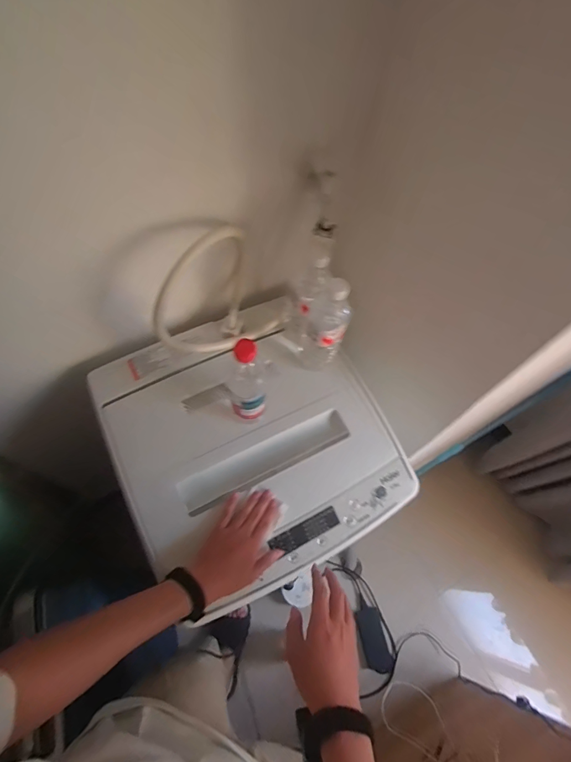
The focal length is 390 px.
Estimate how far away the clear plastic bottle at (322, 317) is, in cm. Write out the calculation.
Edge pixels: (343, 279), (309, 368)
True size ≈ 16.7 cm
Size in the image = √((343 - 309)² + (368 - 279)²) = 95 px
Depth = focal length × true size / size in the image = 390 × 16.7 / 95 = 68.6 cm
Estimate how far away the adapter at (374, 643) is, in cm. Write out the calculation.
Edge pixels: (362, 605), (385, 674)
True size ≈ 24.7 cm
Size in the image = √((385 - 362)² + (674 - 605)²) = 73 px
Depth = focal length × true size / size in the image = 390 × 24.7 / 73 = 132.0 cm
